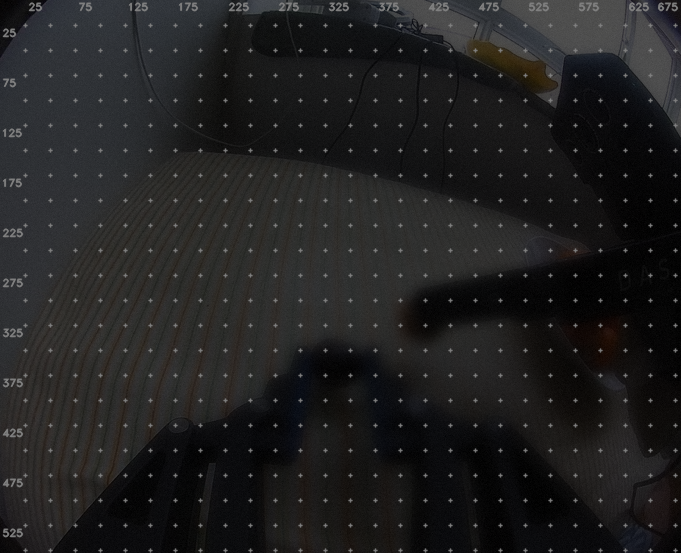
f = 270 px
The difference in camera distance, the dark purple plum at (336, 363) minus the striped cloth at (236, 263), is -5.2 cm.
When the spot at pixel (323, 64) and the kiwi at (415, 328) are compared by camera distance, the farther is the spot at pixel (323, 64).
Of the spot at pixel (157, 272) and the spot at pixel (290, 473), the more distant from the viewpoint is the spot at pixel (157, 272).
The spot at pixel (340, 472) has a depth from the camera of 9.8 cm.
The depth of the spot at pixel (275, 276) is 16.8 cm.
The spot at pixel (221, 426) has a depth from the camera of 6.9 cm.
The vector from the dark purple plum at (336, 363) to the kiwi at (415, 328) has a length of 4.2 cm.
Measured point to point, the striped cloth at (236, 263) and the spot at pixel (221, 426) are 11.9 cm apart.
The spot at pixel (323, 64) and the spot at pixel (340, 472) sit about 46.2 cm from each other.
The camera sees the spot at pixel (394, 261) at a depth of 20.1 cm.
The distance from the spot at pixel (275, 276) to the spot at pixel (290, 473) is 11.6 cm.
